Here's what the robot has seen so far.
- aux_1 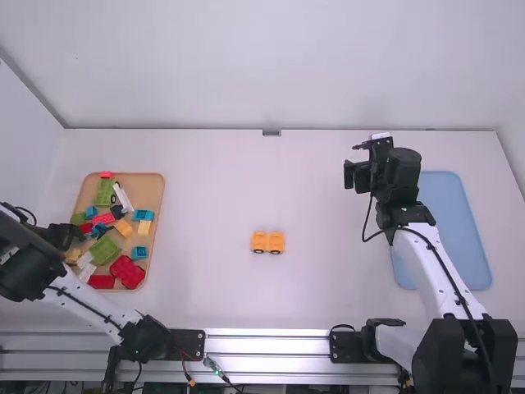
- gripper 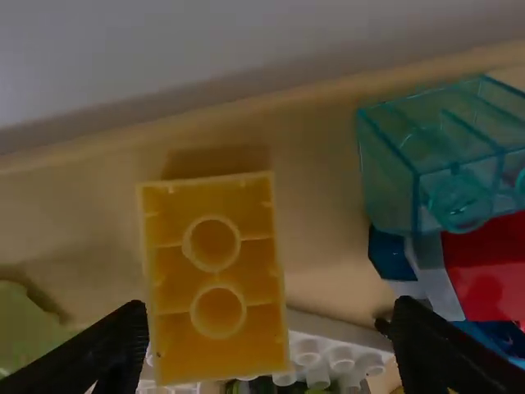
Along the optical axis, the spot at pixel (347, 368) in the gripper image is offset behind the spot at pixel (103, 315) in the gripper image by 0.021 metres.
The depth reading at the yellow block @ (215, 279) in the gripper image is 0.078 metres.
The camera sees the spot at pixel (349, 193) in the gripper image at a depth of 0.091 metres.
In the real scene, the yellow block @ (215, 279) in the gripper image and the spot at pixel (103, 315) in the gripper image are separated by 0.058 metres, point to point.
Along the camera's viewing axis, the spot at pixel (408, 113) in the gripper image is 0.071 metres out.
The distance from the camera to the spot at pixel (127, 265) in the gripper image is 0.097 metres.
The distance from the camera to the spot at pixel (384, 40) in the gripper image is 0.072 metres.
